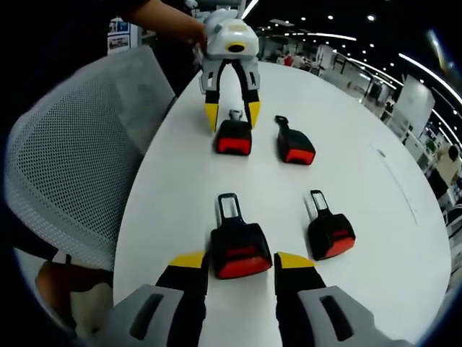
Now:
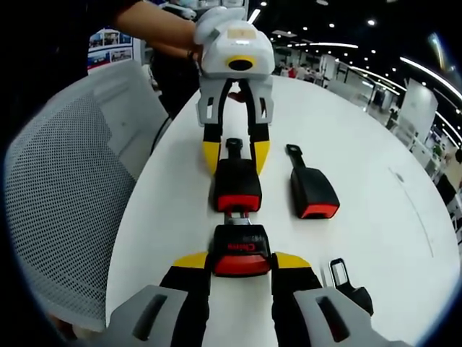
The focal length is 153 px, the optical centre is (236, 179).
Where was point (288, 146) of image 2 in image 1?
[277, 117]
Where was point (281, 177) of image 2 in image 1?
[270, 137]
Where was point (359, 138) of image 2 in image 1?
[344, 118]
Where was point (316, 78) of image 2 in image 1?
[312, 67]
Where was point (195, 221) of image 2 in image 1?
[201, 162]
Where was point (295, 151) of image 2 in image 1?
[283, 120]
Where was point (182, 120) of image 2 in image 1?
[186, 96]
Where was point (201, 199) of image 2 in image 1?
[204, 149]
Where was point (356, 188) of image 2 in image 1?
[336, 151]
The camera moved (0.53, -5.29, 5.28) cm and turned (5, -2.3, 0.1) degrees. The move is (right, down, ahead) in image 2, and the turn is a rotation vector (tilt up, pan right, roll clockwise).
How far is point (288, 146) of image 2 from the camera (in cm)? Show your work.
In image 1: (277, 117)
Lens distortion: too large to triangulate
Depth ≈ 27.3 cm
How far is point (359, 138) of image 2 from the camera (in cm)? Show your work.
In image 1: (344, 118)
Lens distortion: too large to triangulate
Depth ≈ 37.5 cm
